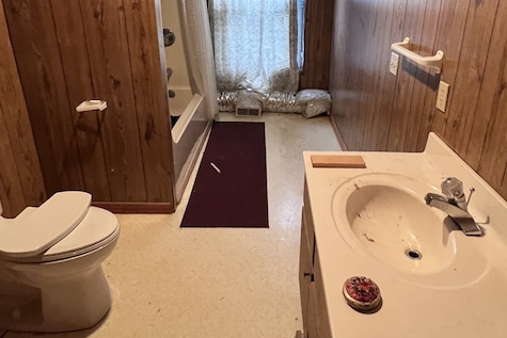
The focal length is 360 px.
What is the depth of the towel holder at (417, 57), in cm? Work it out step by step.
Edges: (390, 46), (442, 64)
True size ≈ 21.3 cm
Size in pixels = √((442 − 390)² + (64 − 46)²) = 55 px
Depth = focal length × true size ÷ size in pixels = 360 × 21.3 ÷ 55 = 139.4 cm
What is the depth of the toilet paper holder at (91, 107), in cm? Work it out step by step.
Edges: (75, 107), (107, 105)
True size ≈ 17.7 cm
Size in pixels = √((107 − 75)² + (107 − 105)²) = 32 px
Depth = focal length × true size ÷ size in pixels = 360 × 17.7 ÷ 32 = 199.1 cm
